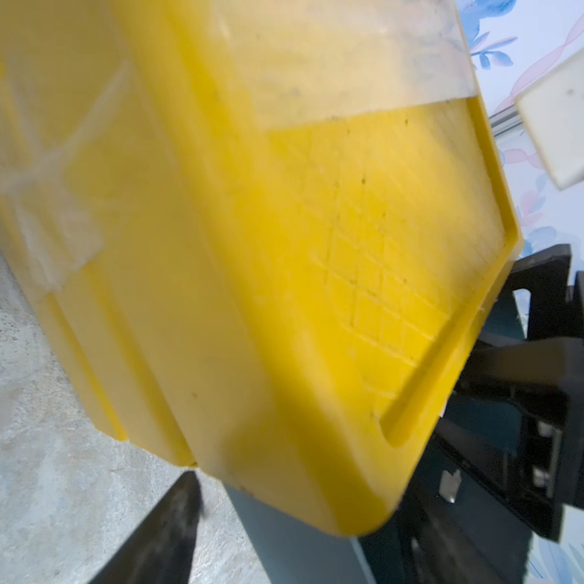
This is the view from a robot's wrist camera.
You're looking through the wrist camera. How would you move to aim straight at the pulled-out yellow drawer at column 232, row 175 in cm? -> Left: 1.0 cm, then up: 8.1 cm.
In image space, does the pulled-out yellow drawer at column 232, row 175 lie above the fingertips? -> Yes.
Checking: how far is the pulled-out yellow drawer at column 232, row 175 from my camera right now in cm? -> 4.8 cm.
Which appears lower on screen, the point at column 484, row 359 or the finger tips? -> The finger tips.
